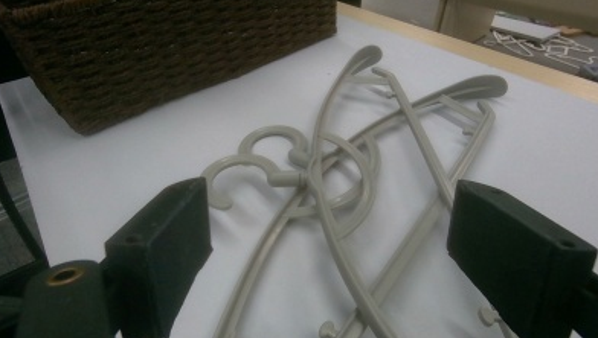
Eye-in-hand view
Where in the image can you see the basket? (167, 43)
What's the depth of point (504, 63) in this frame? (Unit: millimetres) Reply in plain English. It's about 466 millimeters away.
